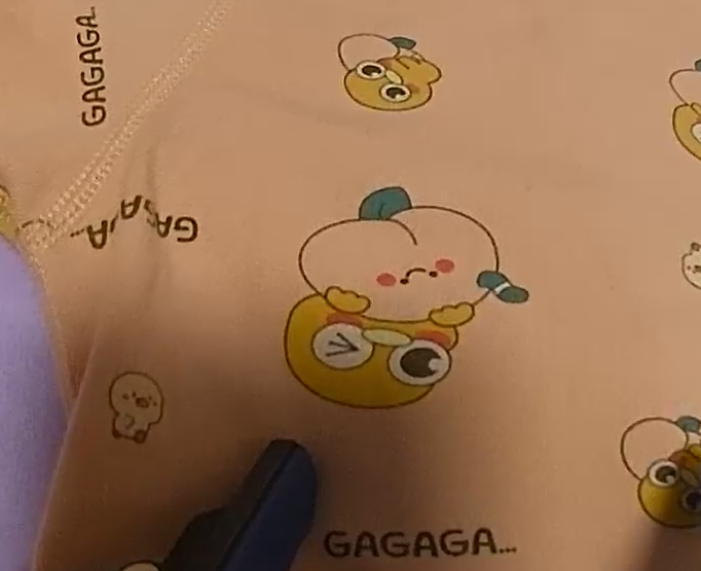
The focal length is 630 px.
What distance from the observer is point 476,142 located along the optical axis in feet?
0.457

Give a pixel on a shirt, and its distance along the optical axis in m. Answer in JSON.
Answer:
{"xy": [518, 153], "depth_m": 0.139}

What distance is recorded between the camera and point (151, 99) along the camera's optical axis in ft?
0.435

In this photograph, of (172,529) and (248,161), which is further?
(248,161)

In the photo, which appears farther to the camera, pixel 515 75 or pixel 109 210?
pixel 515 75

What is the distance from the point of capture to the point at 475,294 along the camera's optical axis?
0.123 m

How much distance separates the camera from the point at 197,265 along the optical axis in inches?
4.71

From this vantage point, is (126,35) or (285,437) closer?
(285,437)

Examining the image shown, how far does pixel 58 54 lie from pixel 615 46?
0.148 m

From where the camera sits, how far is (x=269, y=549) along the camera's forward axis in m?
0.090

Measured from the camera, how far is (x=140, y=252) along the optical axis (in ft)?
0.387

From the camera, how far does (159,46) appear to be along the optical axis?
0.456 ft

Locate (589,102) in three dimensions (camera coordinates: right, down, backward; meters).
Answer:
(0.059, -0.048, -0.148)

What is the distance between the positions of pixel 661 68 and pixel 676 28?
23mm

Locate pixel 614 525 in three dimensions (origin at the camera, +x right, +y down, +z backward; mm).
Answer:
(48, 46, -105)

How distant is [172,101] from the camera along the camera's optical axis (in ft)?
0.438

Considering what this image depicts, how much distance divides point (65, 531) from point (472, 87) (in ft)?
0.428
